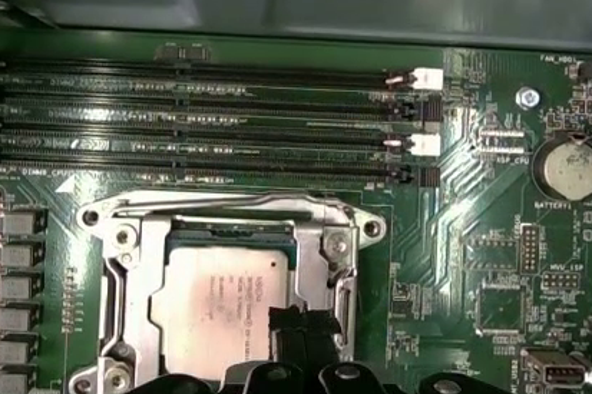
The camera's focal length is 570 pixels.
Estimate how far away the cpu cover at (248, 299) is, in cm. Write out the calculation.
True size ≈ 8.3 cm
Opposite edges: (101, 296), (356, 302)
Apparent size = √((356 - 101)² + (302 - 296)²) = 255 px
Depth = focal length × true size / apparent size = 570 × 8.3 / 255 = 18.6 cm
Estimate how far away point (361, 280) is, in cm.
19.1
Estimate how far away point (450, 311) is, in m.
0.191
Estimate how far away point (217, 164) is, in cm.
18.9
